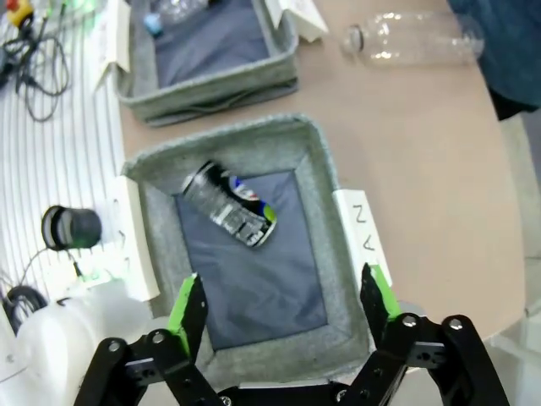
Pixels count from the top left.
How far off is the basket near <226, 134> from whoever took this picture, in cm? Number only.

31.4

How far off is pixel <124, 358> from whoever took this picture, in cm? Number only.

8.6

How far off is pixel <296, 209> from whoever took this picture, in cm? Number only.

39.2

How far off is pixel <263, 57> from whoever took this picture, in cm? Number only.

39.8

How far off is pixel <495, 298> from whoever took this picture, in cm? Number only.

39.3

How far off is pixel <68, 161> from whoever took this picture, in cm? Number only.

54.5

